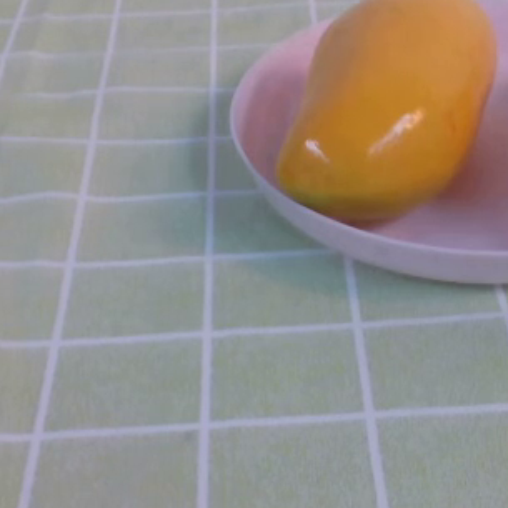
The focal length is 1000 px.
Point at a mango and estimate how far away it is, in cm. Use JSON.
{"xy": [400, 74], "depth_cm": 33.5}
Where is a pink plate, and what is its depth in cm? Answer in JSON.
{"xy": [497, 230], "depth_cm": 35.5}
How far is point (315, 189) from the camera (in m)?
0.331
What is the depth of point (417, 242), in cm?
35.2
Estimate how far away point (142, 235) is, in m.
0.365
